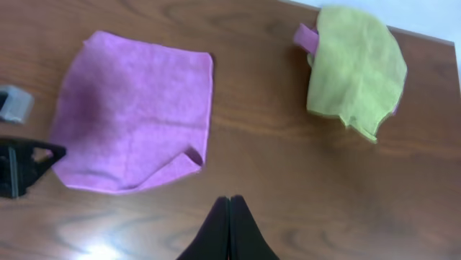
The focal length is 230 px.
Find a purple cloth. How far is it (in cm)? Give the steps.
Pixel: (132, 122)
Edges: (57, 105), (208, 127)
Apparent size = √((208 − 57)² + (127 − 105)²) = 153 px
True size ≈ 28.7 cm
Depth = focal length × true size ÷ apparent size = 230 × 28.7 ÷ 153 = 43.1 cm
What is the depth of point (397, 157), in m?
0.543
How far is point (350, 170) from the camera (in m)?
0.513
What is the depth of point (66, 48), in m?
0.463
